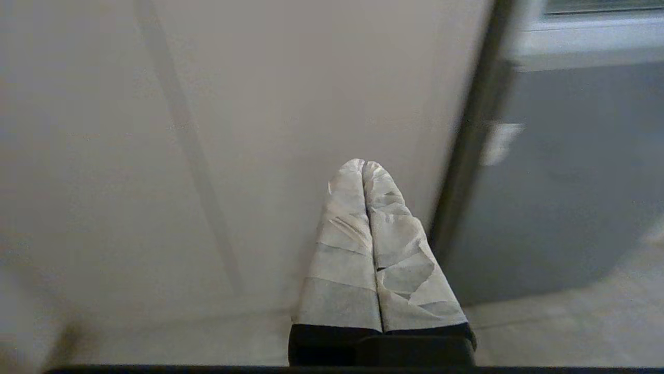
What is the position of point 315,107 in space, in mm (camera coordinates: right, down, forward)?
(-36, -181, 737)

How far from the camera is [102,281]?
1031mm

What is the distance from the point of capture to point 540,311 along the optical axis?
1.25m

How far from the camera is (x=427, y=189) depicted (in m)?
0.94

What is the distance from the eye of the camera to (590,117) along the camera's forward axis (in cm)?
73.5

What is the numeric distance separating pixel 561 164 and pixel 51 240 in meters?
1.33

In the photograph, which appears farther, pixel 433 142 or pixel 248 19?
pixel 433 142

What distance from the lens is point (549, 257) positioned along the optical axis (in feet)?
3.65

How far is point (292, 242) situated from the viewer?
3.323 feet

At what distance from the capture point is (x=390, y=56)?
687mm

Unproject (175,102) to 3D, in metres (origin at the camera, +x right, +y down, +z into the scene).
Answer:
(-0.318, -0.180, 0.689)

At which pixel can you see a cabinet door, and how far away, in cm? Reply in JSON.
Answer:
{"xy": [207, 156], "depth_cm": 78.5}

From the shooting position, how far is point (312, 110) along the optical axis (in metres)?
0.74

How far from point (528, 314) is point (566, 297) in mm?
184

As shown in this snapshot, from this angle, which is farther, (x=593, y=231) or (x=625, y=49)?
(x=593, y=231)

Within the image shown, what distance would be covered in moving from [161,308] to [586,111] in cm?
135.6

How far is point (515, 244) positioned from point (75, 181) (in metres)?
1.21

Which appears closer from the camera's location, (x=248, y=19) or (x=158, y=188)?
(x=248, y=19)
